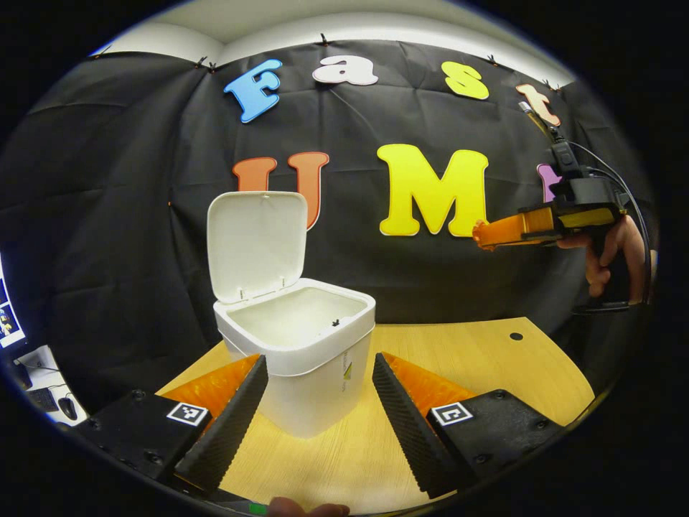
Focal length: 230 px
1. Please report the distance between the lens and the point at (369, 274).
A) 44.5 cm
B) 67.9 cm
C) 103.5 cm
B
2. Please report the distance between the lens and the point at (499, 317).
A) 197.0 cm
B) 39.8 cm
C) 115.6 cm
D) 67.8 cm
D
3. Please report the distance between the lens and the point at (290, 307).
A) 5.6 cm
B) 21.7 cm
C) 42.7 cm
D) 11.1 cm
C
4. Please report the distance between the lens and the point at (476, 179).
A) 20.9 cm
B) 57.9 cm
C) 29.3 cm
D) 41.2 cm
B
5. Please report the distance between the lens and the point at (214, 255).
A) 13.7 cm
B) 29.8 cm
B
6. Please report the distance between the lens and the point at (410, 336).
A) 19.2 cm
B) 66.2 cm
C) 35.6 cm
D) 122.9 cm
B
